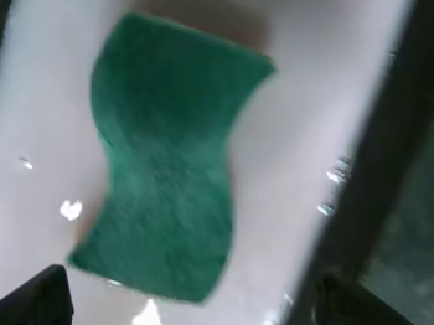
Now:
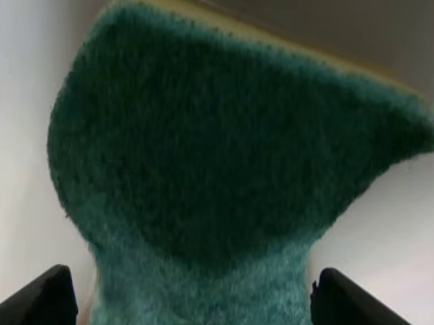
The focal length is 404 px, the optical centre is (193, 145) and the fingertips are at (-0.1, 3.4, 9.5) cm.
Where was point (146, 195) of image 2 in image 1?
[139, 105]
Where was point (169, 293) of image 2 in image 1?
[151, 156]
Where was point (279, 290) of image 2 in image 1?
[210, 169]
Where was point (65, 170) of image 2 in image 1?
[97, 96]
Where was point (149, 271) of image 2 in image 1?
[138, 144]
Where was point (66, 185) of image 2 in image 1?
[96, 104]
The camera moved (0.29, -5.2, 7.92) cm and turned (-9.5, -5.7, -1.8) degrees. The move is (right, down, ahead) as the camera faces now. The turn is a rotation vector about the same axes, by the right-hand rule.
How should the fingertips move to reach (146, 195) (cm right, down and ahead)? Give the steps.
In image 1: (139, 105)
Lens distortion: small
Without the rotation = (139, 105) rotated by (9.5, 5.7, 1.8) degrees = (181, 35)
Disparity in y = 35 - 195 = -160 px
Pixels from centre = 35 - 145 = -110 px
Depth = (focal length × move down - pixels from centre × move ahead) / disparity = (404 × (-5.2) - (-110) × 7.92) / (-160) = (-2100.8 - (-871.2)) / (-160) = -1229.6 / (-160) = 7.7 cm
Right of the camera = (x - centre x) × depth / focal length = (146 - 193) × 7.7 / 404 = -0.9 cm
Down from the camera = (y - centre y) × depth / focal length = (195 - 145) × 7.7 / 404 = 1.0 cm
From the fingertips = (right, down, depth) - fingertips = (-0.9, 1.0, 7.7) - (-0.1, 3.4, 9.5) = (-0.8, -2.4, -1.8) cm
Between the fingers? no
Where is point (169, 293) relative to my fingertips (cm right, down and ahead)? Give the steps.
In image 1: (151, 156)
Lens distortion: small
Without the rotation = (151, 156) rotated by (9.5, 5.7, 1.8) degrees = (192, 88)
Disparity in y = 88 - 293 = -205 px
Pixels from centre = 88 - 145 = -57 px
Depth = (focal length × move down - pixels from centre × move ahead) / disparity = (404 × (-5.2) - (-57) × 7.92) / (-205) = (-2100.8 - (-451.44)) / (-205) = -1649.36 / (-205) = 8.0 cm
Right of the camera = (x - centre x) × depth / focal length = (169 - 193) × 8.0 / 404 = -0.5 cm
Down from the camera = (y - centre y) × depth / focal length = (293 - 145) × 8.0 / 404 = 2.9 cm
From the fingertips = (right, down, depth) - fingertips = (-0.5, 2.9, 8.0) - (-0.1, 3.4, 9.5) = (-0.4, -0.5, -1.5) cm
Between the fingers? maybe
